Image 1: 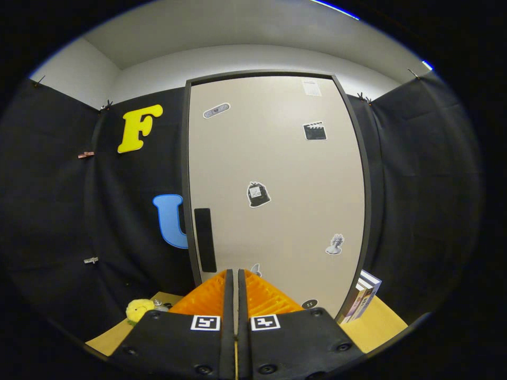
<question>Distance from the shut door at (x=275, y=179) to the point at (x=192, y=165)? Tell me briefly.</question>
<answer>Straight line: 160 mm.</answer>
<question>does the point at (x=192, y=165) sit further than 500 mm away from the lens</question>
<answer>No.</answer>
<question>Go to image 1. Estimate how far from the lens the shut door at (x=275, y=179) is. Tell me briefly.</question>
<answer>Close to 302 mm.</answer>
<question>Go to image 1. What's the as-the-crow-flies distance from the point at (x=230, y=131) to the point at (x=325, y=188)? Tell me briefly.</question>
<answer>About 213 mm, straight-line.</answer>
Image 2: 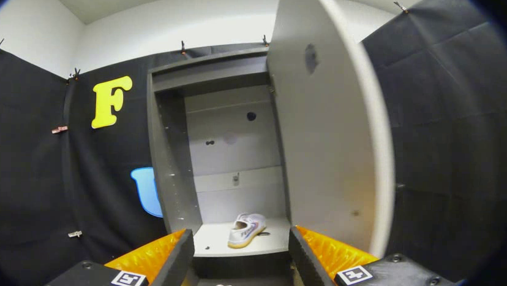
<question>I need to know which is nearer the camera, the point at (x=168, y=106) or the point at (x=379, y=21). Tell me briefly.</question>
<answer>the point at (x=168, y=106)</answer>
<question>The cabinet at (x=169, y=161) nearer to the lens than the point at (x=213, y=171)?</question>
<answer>Yes.</answer>
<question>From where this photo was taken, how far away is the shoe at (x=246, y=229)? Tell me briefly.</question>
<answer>Maybe 568 mm.</answer>
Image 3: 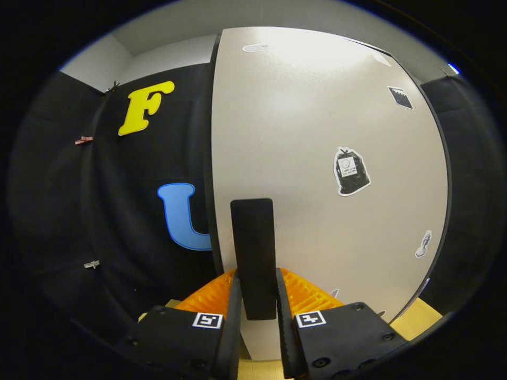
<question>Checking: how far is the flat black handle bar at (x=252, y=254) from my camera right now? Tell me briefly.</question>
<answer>Roughly 128 mm from the viewpoint.</answer>
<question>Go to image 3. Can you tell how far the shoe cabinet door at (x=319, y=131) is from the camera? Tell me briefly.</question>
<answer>158 mm or so.</answer>
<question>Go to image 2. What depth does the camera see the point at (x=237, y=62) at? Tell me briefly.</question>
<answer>Depth: 550 mm.</answer>
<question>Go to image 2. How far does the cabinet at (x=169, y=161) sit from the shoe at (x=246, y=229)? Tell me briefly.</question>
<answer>336 mm</answer>
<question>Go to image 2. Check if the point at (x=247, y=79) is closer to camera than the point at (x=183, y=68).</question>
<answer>No.</answer>
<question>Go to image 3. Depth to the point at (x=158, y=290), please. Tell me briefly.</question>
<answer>About 558 mm.</answer>
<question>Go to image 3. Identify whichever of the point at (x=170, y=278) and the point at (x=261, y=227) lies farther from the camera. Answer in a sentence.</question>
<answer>That would be the point at (x=170, y=278).</answer>
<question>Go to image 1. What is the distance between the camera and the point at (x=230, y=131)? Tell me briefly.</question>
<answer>311 mm, roughly.</answer>
